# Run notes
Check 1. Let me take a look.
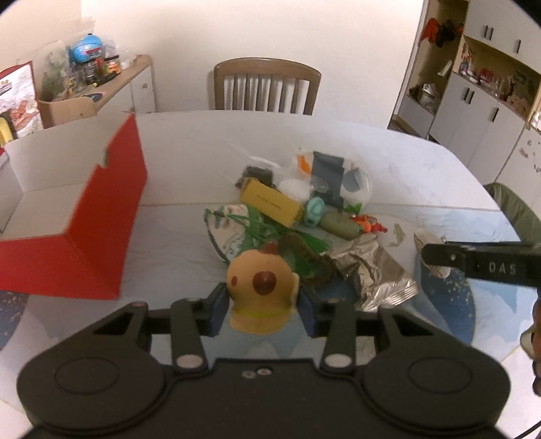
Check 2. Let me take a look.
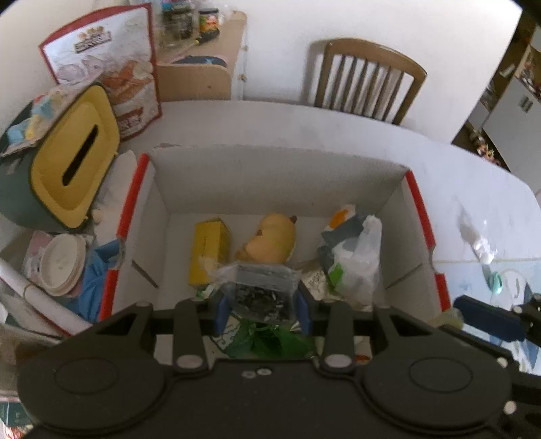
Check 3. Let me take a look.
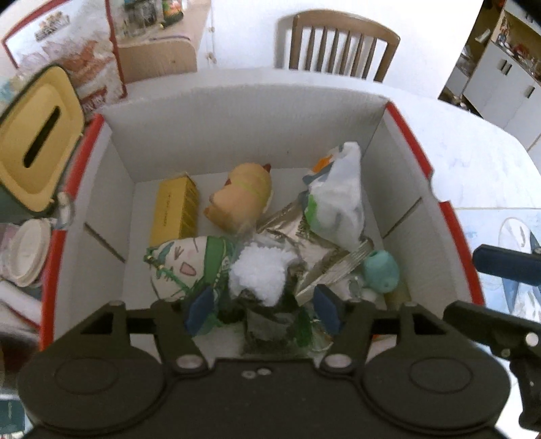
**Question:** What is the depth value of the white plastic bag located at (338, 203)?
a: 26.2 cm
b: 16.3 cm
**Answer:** b

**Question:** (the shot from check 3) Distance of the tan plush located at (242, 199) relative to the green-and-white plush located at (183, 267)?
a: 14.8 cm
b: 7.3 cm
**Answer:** b

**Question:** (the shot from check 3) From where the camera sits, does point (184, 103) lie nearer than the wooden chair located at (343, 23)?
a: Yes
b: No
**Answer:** a

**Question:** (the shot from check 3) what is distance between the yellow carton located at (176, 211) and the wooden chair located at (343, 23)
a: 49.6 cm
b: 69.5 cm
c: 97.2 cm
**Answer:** c

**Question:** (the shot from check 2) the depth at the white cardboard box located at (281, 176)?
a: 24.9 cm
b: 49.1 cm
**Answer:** a

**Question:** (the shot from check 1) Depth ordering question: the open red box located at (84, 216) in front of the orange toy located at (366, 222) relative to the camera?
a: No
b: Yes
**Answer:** b

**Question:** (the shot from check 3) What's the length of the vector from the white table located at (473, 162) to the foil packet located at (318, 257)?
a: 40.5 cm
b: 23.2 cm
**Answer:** a

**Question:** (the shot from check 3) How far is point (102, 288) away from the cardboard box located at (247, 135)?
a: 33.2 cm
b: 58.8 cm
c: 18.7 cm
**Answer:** c

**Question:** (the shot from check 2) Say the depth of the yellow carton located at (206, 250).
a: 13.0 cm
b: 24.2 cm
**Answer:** b

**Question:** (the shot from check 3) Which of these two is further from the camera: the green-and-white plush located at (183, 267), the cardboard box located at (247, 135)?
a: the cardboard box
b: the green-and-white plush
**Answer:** a

